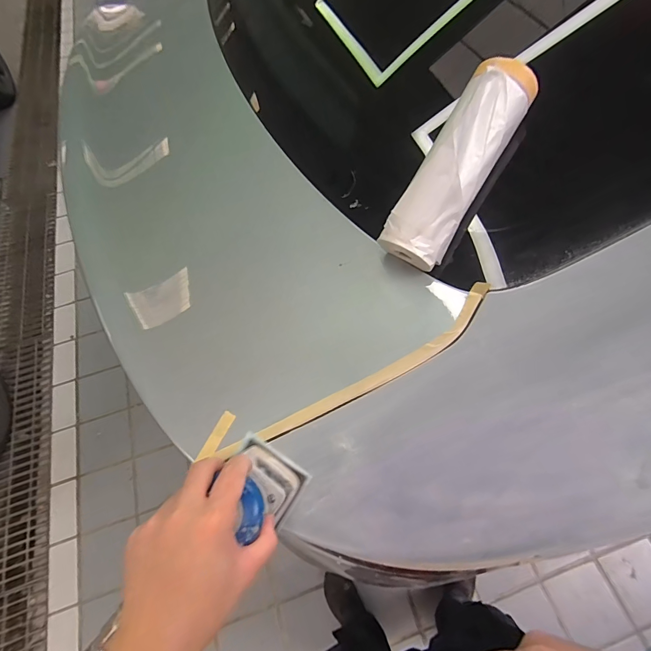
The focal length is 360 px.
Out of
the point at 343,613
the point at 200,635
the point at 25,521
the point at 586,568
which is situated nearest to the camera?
the point at 200,635

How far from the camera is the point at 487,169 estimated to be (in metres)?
0.350

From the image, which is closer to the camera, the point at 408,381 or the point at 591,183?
the point at 408,381

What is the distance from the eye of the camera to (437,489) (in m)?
0.369

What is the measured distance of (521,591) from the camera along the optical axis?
122.8 cm

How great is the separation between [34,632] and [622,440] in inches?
68.91

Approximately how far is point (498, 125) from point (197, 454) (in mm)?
460

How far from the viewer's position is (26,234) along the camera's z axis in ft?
6.460

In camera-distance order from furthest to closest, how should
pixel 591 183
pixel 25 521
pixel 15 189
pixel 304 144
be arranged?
pixel 15 189 > pixel 25 521 > pixel 591 183 > pixel 304 144

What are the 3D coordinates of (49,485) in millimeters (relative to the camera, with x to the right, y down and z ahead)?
(-1065, 619, 1382)

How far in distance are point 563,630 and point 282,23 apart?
1807 millimetres

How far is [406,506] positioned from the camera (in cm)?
37.3

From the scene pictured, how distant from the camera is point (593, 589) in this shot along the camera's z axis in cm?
118.5

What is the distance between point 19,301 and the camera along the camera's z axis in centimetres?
180.4

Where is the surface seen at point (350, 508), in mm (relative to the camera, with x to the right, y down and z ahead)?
(27, 194, 381)

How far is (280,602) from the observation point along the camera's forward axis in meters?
1.169

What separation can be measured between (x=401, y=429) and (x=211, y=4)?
0.827 meters

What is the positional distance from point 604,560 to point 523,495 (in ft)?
4.268

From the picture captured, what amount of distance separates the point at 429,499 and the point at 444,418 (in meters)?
0.085

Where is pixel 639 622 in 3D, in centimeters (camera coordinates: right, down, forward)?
(99.8, 94.6, 113.9)

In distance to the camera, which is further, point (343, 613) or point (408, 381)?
point (343, 613)

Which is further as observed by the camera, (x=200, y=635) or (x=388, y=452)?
(x=388, y=452)

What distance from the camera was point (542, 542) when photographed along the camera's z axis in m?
0.378
